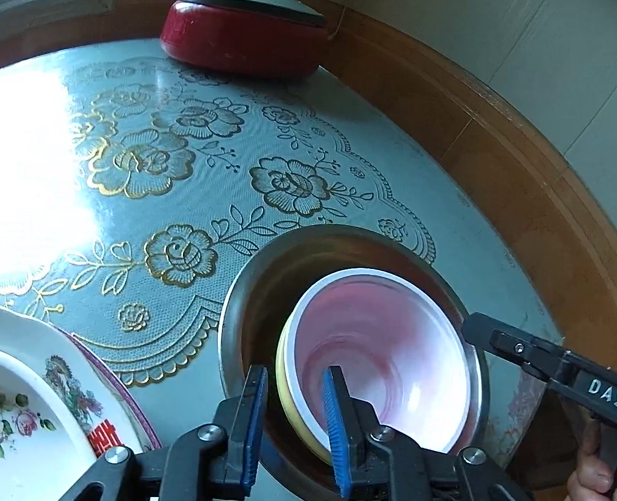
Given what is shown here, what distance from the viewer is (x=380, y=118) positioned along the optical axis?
571 mm

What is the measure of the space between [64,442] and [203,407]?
3.42 inches

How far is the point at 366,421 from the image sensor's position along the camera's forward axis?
81 millimetres

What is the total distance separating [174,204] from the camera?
0.800 ft

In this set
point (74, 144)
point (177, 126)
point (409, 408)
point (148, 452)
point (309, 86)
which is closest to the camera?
point (148, 452)

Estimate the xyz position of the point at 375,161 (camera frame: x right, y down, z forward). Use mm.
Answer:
(96, -131, 427)

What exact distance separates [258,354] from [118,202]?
184mm

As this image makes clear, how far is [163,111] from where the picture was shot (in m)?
0.332

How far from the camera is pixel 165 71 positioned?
16.46 inches

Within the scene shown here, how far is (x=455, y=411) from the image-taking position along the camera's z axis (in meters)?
0.145

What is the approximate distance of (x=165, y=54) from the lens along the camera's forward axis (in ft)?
1.567

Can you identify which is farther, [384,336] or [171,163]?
[171,163]

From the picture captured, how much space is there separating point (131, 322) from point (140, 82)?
398mm

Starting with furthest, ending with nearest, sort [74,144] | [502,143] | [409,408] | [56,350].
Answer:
[502,143] > [74,144] > [409,408] > [56,350]

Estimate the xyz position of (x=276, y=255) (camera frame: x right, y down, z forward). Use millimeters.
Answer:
(-18, 3, 173)

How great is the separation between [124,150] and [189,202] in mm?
108

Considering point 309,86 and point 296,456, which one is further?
point 309,86

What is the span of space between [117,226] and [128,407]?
154 millimetres

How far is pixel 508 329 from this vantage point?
13.9 cm

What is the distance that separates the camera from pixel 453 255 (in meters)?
0.356

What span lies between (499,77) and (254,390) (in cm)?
129.6

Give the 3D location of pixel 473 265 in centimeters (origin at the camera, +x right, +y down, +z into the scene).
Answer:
(21.8, 1.3, 36.3)

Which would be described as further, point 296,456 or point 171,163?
point 171,163
